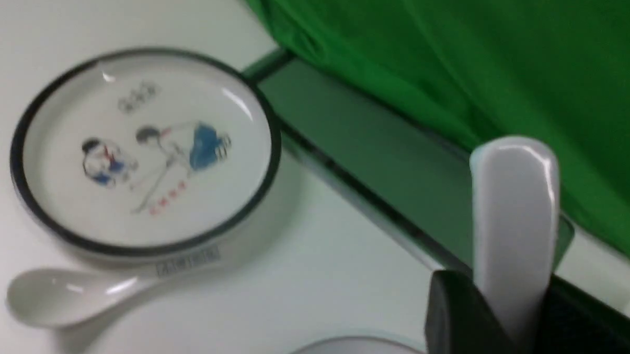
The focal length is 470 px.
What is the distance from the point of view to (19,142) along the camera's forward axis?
0.333m

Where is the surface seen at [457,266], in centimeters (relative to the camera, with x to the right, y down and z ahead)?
(10.3, 6.5, 34.2)

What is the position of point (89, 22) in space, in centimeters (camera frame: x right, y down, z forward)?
(-21.3, -14.6, 45.3)

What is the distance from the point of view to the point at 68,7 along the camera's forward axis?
462 millimetres

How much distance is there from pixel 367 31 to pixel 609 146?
0.220m

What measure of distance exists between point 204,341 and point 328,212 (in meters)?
0.128

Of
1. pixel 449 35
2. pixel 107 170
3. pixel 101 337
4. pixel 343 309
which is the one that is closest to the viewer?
pixel 101 337

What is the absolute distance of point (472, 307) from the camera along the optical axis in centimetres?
8.7

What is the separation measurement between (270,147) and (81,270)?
15.2cm

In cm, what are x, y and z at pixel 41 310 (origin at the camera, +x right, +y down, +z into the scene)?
(-15.8, 7.8, 27.6)

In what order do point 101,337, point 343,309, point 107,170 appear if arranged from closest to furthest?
point 101,337, point 343,309, point 107,170

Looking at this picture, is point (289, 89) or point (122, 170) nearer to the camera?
point (122, 170)

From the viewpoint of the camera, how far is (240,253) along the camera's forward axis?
32.8 centimetres

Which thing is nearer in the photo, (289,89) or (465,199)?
(465,199)

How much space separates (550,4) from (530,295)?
293mm

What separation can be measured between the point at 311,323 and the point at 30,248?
0.622 feet

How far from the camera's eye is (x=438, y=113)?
40.7cm

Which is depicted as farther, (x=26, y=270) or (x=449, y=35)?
(x=449, y=35)

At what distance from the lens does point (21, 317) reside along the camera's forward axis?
0.267 m

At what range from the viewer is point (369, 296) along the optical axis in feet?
1.055

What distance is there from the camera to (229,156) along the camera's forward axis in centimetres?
36.9

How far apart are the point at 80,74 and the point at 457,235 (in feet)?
1.042

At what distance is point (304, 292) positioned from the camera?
317 mm
